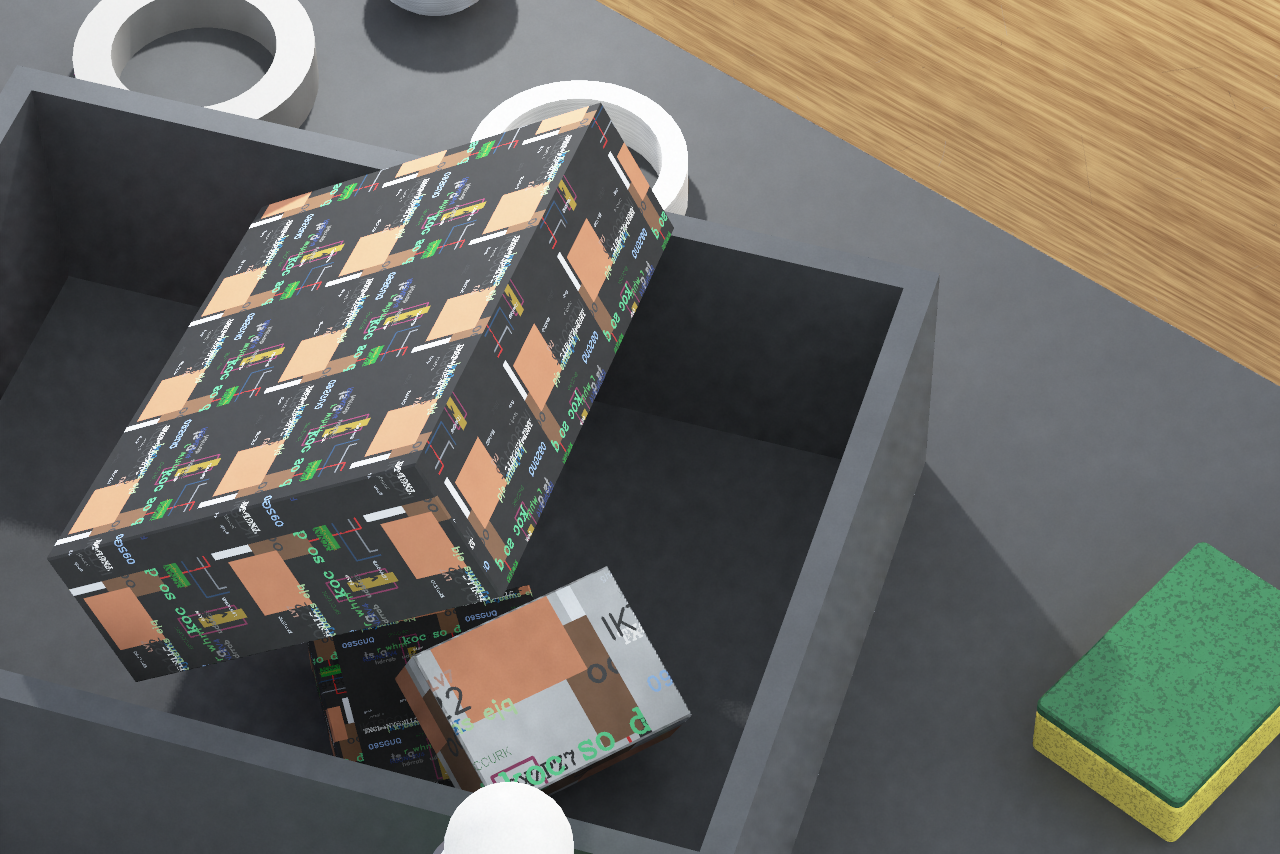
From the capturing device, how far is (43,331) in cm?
161.1

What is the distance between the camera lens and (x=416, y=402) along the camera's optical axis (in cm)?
131.6

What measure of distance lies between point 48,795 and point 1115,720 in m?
0.41

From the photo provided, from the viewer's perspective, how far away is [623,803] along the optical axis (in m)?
1.45

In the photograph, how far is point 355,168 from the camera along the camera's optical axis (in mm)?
1514

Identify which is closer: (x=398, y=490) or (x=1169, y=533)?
(x=398, y=490)

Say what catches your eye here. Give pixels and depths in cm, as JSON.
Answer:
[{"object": "box", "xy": [369, 401], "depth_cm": 133.5}]

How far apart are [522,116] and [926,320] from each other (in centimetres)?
27.7

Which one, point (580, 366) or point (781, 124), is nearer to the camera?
point (580, 366)

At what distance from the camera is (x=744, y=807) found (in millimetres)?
1311

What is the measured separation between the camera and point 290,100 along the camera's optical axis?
5.488 ft

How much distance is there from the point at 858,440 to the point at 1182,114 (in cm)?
69.3

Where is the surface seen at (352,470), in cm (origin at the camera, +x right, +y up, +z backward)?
(-10.1, -1.5, -129.8)

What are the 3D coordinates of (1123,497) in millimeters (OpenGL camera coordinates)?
(203, -30, -1549)

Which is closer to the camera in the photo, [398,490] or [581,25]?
[398,490]

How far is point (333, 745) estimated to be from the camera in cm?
145.2

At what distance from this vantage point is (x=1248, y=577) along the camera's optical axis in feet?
4.87

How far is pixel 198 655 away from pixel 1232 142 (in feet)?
2.83
